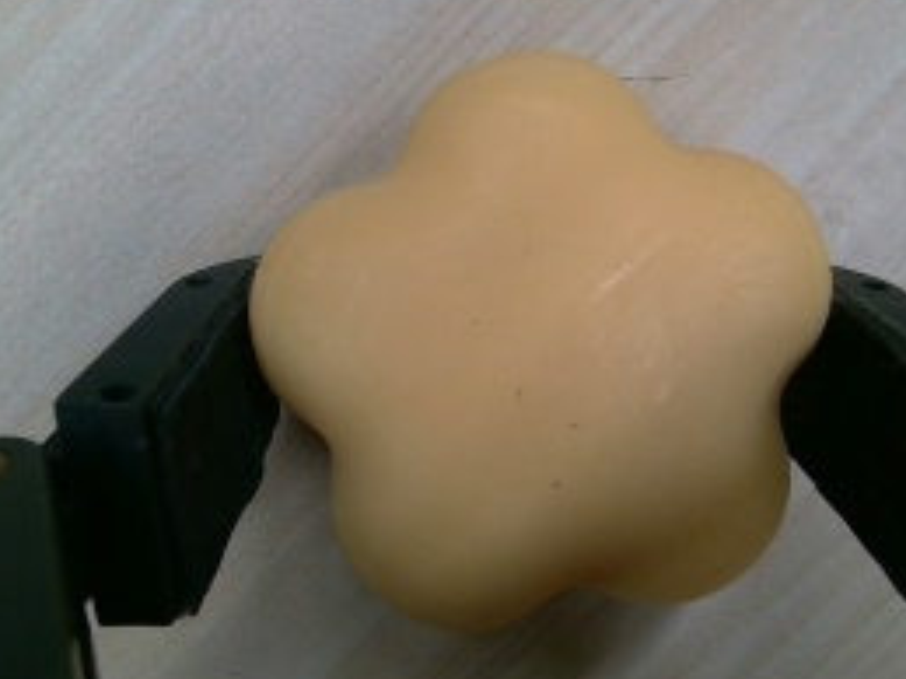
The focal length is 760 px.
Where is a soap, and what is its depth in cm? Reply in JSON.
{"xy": [543, 302], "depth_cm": 6.9}
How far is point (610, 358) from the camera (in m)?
0.069
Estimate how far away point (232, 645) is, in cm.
10.9
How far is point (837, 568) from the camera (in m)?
0.114
